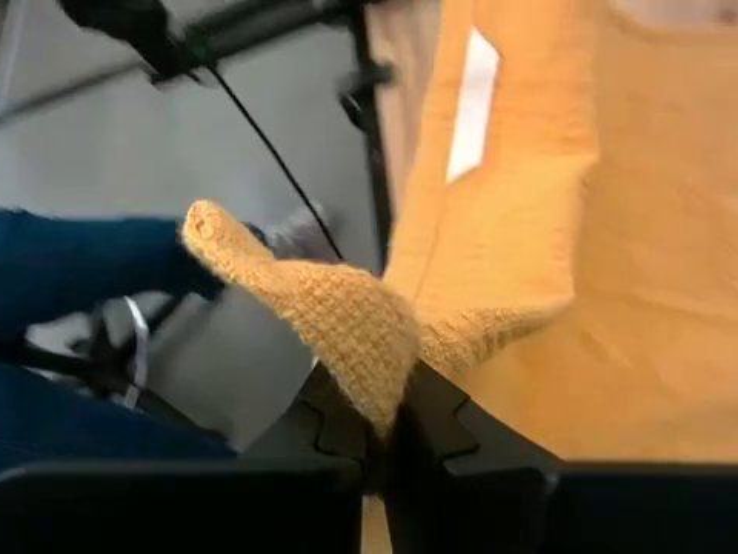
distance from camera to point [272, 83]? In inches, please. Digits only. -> 61.8
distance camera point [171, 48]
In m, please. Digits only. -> 0.584
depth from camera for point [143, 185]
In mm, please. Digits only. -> 1607
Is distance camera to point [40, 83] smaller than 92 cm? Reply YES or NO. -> NO
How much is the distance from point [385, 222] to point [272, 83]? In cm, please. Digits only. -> 128.7
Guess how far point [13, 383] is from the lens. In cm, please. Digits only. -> 59.3
